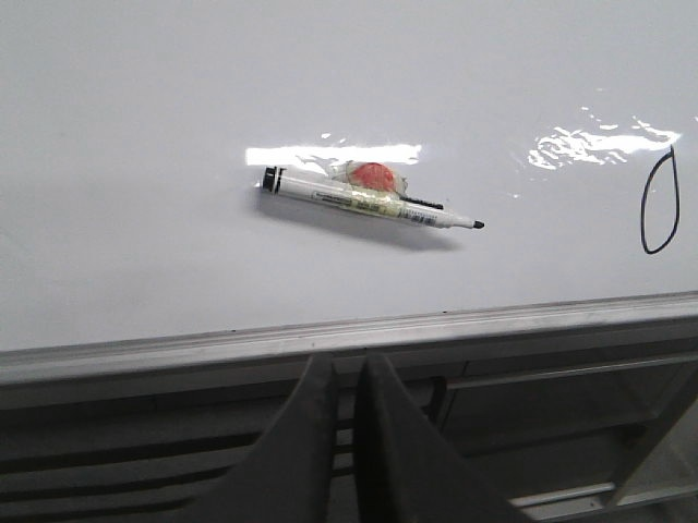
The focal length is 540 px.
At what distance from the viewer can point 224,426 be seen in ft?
1.36

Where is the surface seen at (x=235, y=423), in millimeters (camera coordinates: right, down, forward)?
(-88, 141, 417)

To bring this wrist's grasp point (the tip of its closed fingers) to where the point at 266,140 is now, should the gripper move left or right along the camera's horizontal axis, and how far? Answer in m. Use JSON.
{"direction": "left", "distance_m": 0.048}

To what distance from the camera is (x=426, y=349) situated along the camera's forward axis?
36.1cm

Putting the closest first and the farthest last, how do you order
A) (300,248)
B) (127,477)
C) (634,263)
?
(300,248)
(634,263)
(127,477)

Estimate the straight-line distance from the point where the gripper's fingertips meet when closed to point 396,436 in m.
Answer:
0.04

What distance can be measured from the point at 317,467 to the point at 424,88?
0.964 feet

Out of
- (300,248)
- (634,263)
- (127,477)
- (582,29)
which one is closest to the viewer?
(300,248)

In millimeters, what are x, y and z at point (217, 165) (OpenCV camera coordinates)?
(-76, -43, 309)

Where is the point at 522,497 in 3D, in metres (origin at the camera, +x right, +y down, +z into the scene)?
(0.216, 0.322, 0.678)

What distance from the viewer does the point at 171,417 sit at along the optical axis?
39.8 centimetres

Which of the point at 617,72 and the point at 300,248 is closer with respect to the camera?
the point at 300,248

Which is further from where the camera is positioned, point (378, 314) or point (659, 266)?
point (659, 266)

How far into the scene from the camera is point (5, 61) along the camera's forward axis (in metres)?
0.28

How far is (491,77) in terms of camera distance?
1.124ft

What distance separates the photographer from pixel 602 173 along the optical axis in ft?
1.21

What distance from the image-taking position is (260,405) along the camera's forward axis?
0.42 meters

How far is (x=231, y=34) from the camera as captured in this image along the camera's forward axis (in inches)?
11.99

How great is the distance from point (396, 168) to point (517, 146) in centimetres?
8.4

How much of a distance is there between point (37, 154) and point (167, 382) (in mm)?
148

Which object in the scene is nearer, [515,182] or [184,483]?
[515,182]

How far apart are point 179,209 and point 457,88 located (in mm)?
185

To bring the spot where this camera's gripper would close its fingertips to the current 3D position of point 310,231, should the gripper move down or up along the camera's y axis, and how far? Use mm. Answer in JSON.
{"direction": "up", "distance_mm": 38}

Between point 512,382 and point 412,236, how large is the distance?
22.0 cm

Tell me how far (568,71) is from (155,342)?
1.015 ft

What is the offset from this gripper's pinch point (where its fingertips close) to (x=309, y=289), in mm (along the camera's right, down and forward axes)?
(-25, -3, 215)

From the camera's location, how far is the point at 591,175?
1.203ft
